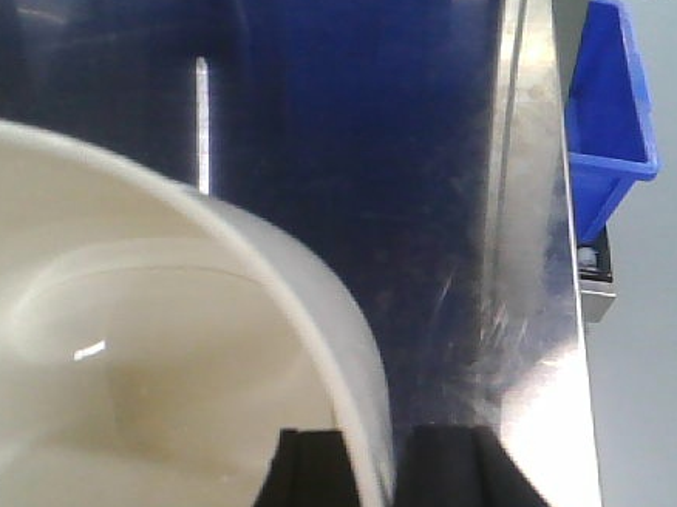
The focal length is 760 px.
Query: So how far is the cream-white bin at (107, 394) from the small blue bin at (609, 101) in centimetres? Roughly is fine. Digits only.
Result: 109
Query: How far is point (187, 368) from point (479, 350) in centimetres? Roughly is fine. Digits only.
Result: 19
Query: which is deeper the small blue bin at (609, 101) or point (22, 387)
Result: small blue bin at (609, 101)
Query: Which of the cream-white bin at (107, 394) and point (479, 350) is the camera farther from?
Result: point (479, 350)
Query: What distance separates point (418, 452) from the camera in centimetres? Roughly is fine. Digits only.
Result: 10
